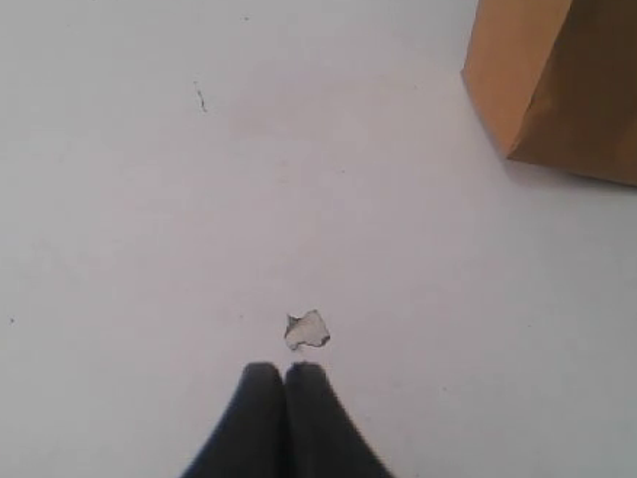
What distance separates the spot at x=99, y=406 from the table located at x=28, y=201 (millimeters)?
156 millimeters.
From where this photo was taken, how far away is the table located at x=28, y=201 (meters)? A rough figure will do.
0.40 meters.
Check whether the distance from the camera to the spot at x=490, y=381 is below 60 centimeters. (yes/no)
Yes.
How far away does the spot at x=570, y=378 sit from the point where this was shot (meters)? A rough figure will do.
0.33 meters.
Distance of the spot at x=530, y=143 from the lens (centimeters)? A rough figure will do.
42 centimeters.
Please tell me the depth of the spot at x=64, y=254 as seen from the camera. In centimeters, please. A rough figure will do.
37 centimeters.
